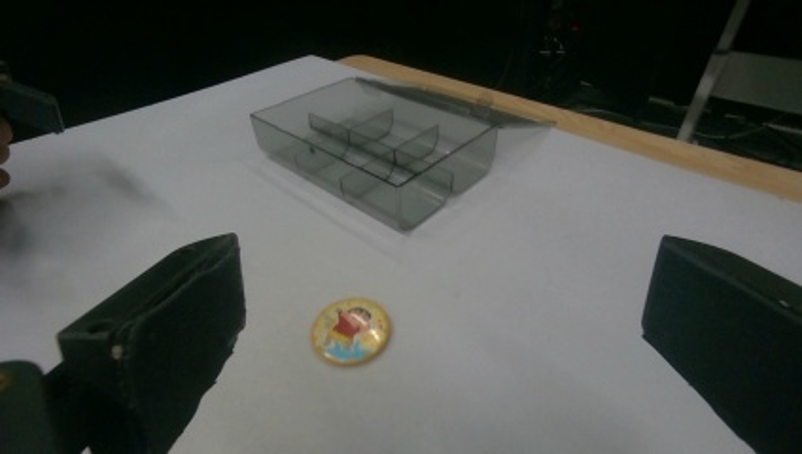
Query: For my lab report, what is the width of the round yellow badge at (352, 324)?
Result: 4.3 cm.
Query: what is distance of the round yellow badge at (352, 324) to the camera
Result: 23.2 cm.
